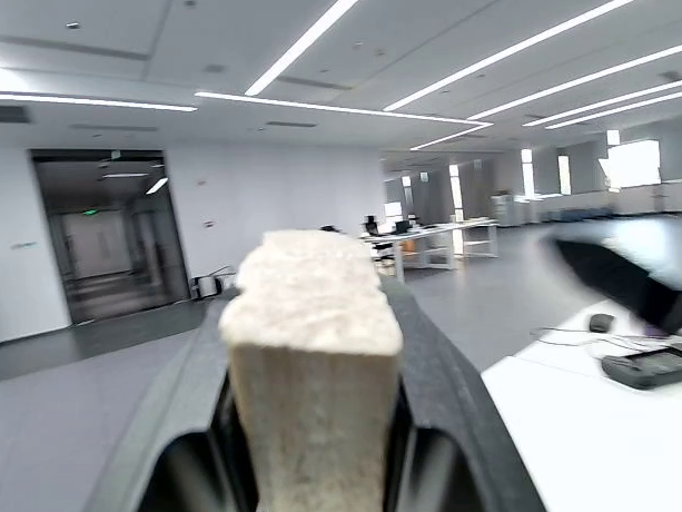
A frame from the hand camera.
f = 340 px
the spot at pixel (x=621, y=341) camera range: 85.9 centimetres
camera depth of the spot at pixel (x=582, y=370): 75.2 centimetres
the spot at pixel (x=298, y=437) depth estimate: 5.7 centimetres
